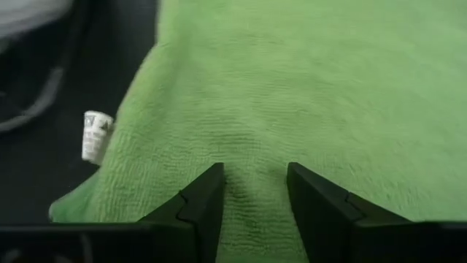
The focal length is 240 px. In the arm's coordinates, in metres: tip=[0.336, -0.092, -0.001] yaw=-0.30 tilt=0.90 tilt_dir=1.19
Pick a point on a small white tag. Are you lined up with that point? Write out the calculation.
Small white tag: at (95, 135)
Where the gripper would land if lowered straight down: (256, 176)
Gap right in the image: about -0.082 m
Gap up in the image: about 0.021 m
Image right, in the arm's axes = (cos(yaw), sin(yaw)) = (cos(-0.30), sin(-0.30)) = (0.955, -0.296)
Image up, in the arm's axes = (-sin(yaw), cos(yaw)) = (0.296, 0.955)
Move = gap right * image right + gap up * image up = -0.082 * (0.955, -0.296) + 0.021 * (0.296, 0.955) = (-0.072, 0.044) m
New position = tip + move = (0.336, -0.092) + (-0.072, 0.044) = (0.264, -0.048) m
Length of the move = sqrt((-0.072)^2 + 0.044^2) = 0.084 m
Lined up (within 0.02 m)? 0.084 >= 0.02, so no
